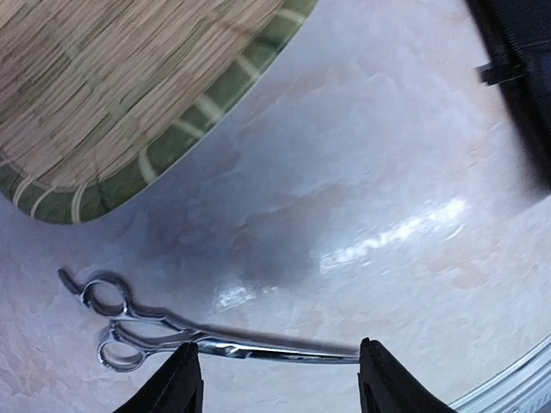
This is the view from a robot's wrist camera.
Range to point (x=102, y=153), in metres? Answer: 0.100
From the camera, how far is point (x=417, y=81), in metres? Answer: 0.126
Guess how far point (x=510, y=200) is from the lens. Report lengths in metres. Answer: 0.141
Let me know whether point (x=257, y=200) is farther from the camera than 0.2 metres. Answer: No
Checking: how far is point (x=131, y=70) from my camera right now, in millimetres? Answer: 106
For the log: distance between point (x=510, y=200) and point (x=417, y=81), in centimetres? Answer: 9.0
